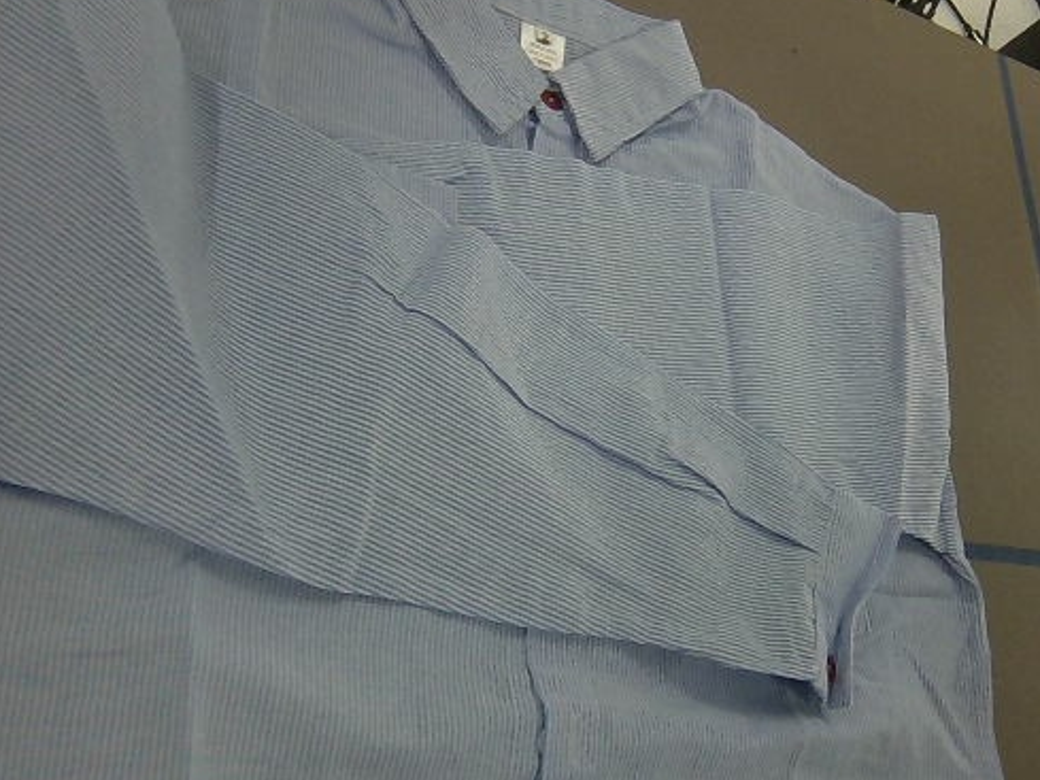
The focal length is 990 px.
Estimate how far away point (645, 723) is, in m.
0.430
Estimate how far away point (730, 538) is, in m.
0.481
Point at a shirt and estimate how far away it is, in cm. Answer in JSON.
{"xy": [562, 509], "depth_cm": 43.8}
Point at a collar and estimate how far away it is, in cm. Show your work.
Location: (634, 73)
Edge pixels: (405, 7), (673, 110)
Span in pixels = sqrt((673 - 405)**2 + (110 - 7)**2) = 287 px
True span ~ 15.4 cm
Distance = focal length * true span / span in pixels = 990 * 15.4 / 287 = 53.1 cm
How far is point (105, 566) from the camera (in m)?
0.348
